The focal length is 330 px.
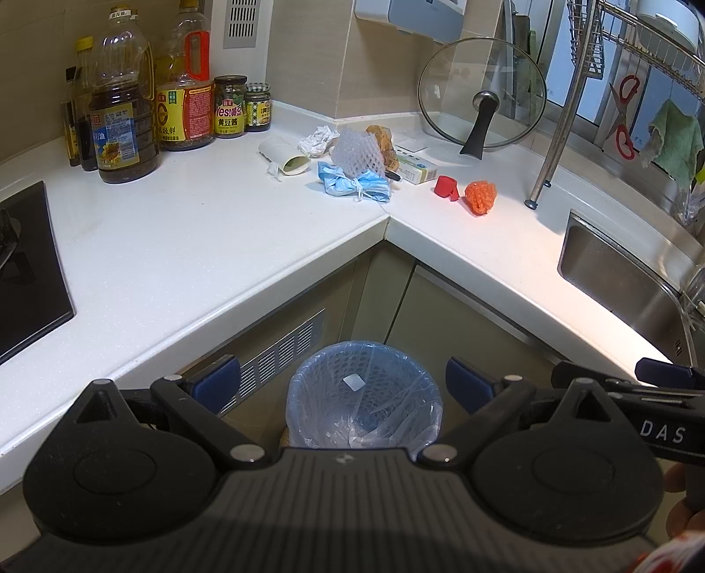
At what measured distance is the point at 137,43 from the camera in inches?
12.22

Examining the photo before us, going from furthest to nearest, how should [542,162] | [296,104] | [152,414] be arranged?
[542,162] > [296,104] > [152,414]

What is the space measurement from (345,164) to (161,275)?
0.998 ft

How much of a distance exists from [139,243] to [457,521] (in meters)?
0.379

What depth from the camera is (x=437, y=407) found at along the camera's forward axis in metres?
0.486

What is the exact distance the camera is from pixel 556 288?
37.1 centimetres

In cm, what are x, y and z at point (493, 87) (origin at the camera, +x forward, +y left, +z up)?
(73.6, -42.4, 53.4)

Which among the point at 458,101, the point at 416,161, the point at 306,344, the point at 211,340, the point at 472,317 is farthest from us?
the point at 458,101

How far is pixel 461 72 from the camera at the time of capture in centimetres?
74.8

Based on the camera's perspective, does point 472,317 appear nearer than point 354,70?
Yes

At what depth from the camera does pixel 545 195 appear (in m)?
0.647

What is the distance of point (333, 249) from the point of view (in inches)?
14.14

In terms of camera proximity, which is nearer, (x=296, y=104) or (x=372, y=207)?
(x=372, y=207)

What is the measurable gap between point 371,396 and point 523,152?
0.727 m

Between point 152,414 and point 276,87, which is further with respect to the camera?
point 276,87

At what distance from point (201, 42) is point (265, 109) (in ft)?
0.696

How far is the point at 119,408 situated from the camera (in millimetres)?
70

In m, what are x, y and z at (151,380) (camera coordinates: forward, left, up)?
(0.226, 0.154, -0.082)

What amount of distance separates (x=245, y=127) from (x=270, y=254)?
41.9cm

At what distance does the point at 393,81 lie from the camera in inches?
24.09

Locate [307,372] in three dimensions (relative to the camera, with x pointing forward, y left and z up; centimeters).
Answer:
(51.1, 5.5, -15.0)

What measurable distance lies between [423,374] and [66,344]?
1.662ft

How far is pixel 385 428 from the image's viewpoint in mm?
590
